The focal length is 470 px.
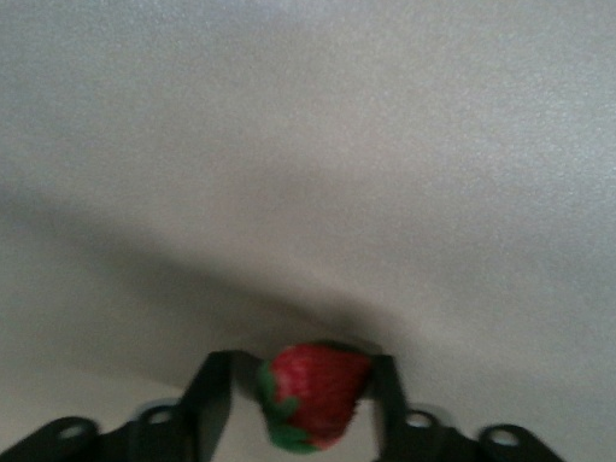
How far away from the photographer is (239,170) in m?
0.137

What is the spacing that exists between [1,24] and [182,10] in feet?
0.163

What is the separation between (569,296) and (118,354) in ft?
0.480

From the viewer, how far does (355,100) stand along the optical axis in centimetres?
12.9

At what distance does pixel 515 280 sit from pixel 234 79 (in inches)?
4.07

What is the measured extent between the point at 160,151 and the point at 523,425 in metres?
0.148

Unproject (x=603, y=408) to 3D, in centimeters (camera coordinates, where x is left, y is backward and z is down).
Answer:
(-10.0, -15.4, 6.0)

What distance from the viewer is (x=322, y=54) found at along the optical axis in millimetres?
126

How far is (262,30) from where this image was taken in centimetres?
12.5

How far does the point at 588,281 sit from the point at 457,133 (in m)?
0.064

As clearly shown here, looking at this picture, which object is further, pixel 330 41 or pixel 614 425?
pixel 614 425

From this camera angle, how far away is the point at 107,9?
0.413 feet

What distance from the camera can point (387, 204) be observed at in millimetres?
138

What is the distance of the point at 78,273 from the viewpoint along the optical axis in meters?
0.149

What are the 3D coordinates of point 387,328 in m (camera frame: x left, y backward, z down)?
(-0.026, -0.149, 0.031)

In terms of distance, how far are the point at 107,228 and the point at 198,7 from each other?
70 millimetres

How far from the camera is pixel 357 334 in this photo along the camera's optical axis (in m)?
0.150

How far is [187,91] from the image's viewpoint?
131mm

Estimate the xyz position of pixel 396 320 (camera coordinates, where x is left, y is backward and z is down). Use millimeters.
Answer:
(-28, -148, 28)

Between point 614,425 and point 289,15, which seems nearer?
point 289,15

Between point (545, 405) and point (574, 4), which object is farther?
point (545, 405)
